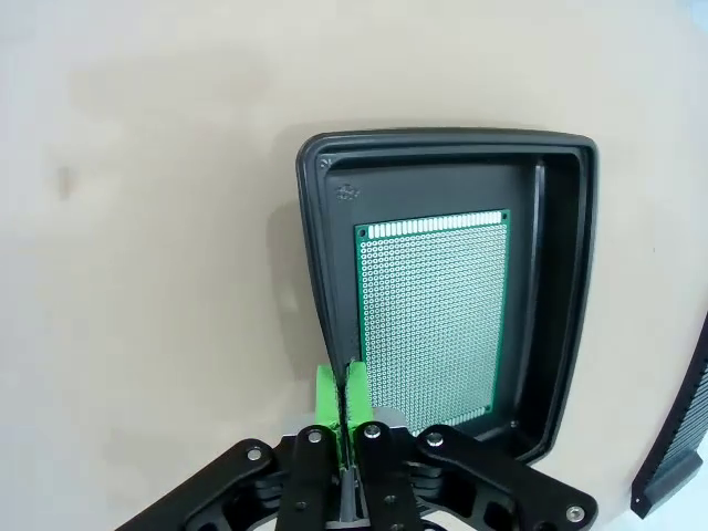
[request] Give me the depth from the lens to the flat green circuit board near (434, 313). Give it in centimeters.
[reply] 17.1
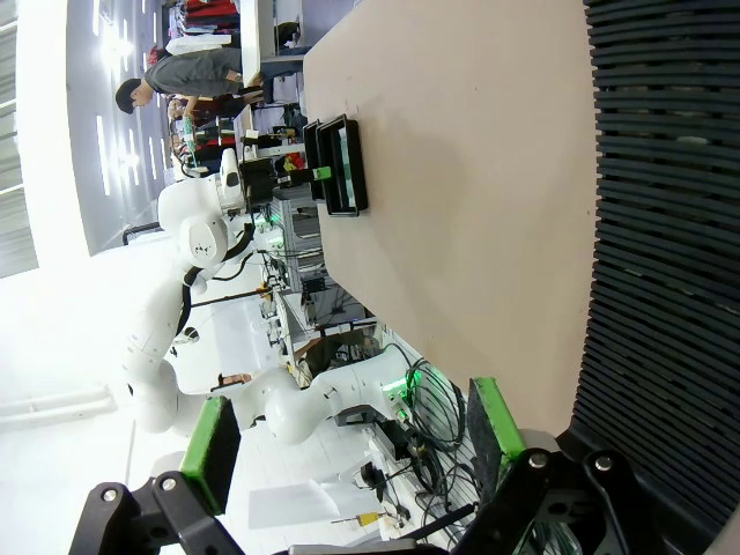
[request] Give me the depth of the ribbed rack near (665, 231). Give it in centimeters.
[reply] 22.2
